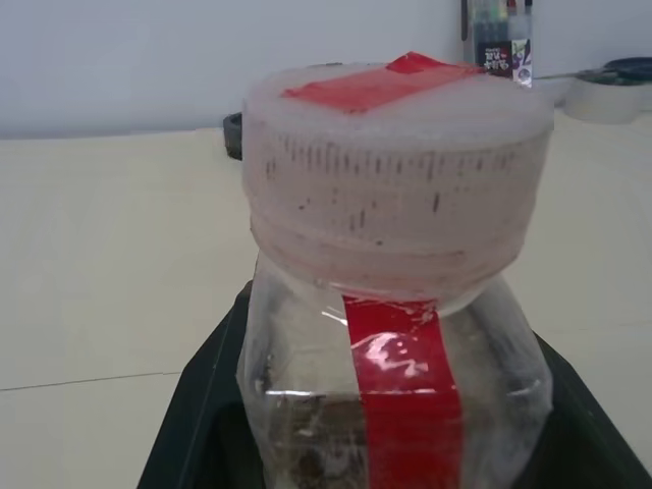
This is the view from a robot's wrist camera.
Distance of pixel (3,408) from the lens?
I'd say 7.7 in.

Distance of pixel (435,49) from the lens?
I'd say 20.7 in.

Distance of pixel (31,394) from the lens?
I'd say 7.9 in.

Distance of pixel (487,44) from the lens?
I'd say 18.4 in.

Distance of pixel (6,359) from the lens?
I'd say 8.7 in.

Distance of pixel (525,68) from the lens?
I'd say 18.7 in.

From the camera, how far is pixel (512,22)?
Somewhere near 18.4 in.

